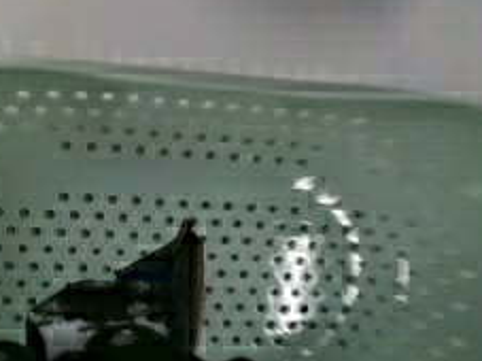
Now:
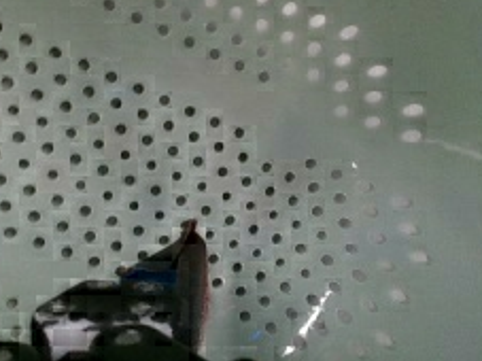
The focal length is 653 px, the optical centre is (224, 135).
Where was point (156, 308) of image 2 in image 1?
on the gripper
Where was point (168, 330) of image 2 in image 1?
on the gripper
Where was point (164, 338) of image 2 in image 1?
on the gripper
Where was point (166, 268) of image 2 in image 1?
on the gripper
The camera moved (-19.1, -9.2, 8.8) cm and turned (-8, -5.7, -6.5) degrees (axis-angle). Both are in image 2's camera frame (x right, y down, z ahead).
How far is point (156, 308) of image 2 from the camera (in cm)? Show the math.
Match in image 1: it moves with the camera, so can't triangulate
Estimated depth ~ 11.6 cm
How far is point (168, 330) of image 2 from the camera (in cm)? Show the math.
Match in image 1: it moves with the camera, so can't triangulate
Estimated depth ~ 10.9 cm
